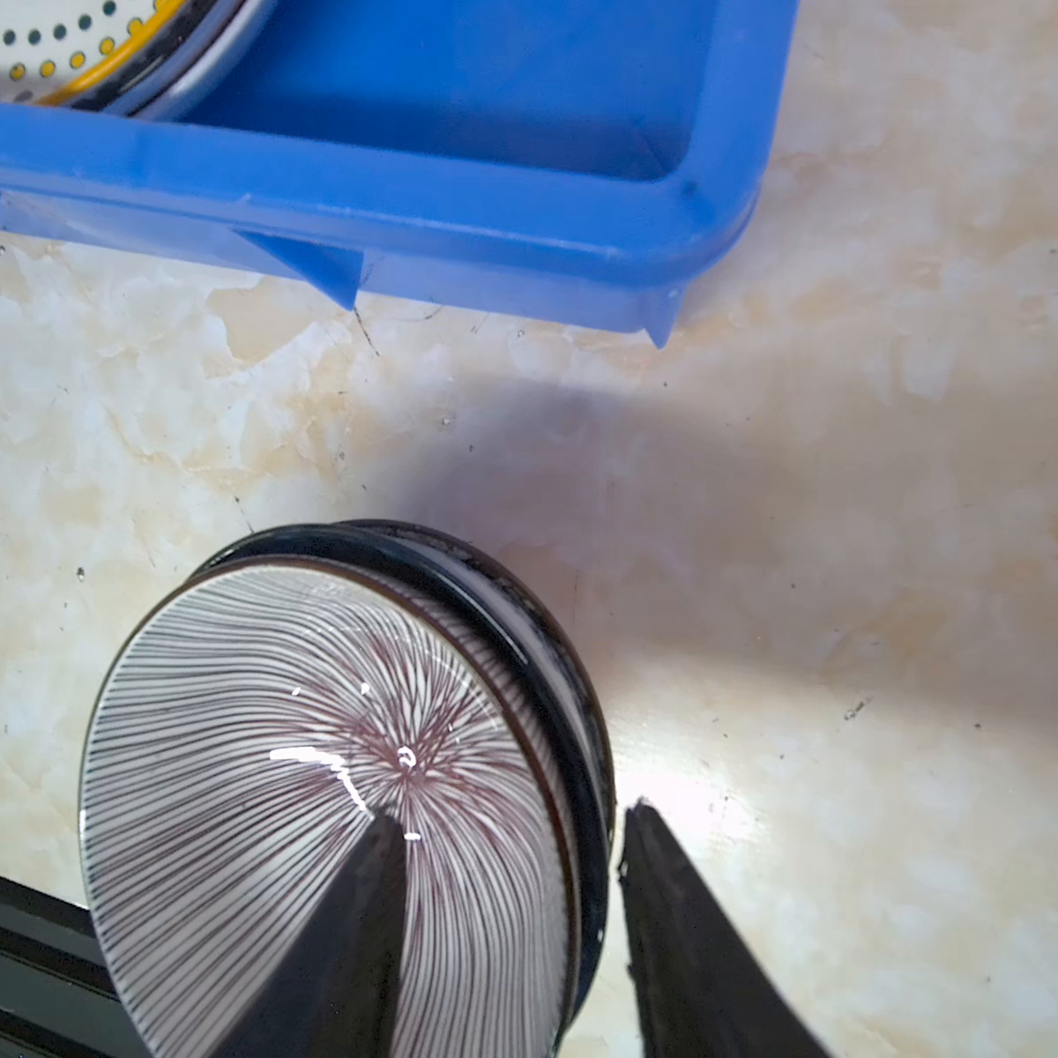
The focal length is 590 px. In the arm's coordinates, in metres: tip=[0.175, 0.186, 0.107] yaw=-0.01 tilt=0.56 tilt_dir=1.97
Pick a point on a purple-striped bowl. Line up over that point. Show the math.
Purple-striped bowl: pixel (286, 778)
Going straight down, the gripper lands at: (577, 682)
Gap right in the picture ≈ -0.070 m
Gap up in the picture ≈ -0.015 m
Picture right, in the arm's axes = (cos(yaw), sin(yaw)) = (cos(-0.01), sin(-0.01)) = (1.000, -0.010)
Picture up, in the arm's axes = (-sin(yaw), cos(yaw)) = (0.010, 1.000)
Move = gap right × picture right + gap up × picture up = -0.070 × (1.000, -0.010) + (-0.015) × (0.010, 1.000) = (-0.070, -0.014) m
New position = tip + move = (0.175, 0.186) + (-0.070, -0.014) = (0.105, 0.172) m
Distance to move = √((-0.070)² + (-0.014)²) = 0.071 m
Lined up already (within 0.02 m)? 0.071 ≥ 0.02, so no
